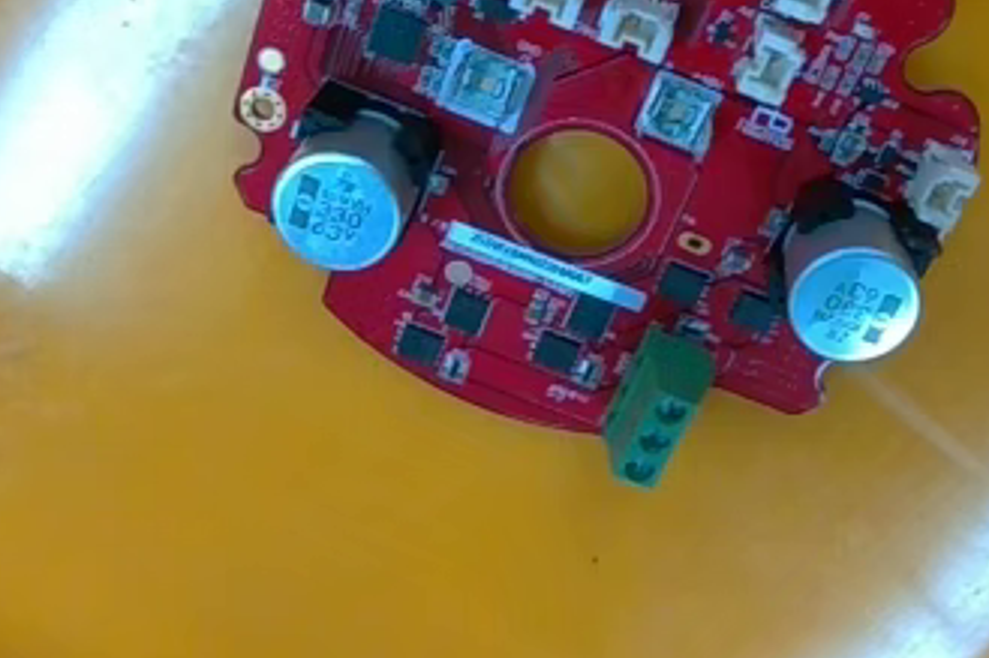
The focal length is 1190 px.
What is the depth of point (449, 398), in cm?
17.3
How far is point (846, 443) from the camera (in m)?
0.174
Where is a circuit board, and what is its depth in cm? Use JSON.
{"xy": [744, 4], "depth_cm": 14.3}
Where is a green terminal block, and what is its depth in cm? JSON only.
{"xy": [662, 392], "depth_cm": 15.1}
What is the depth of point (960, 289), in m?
0.166
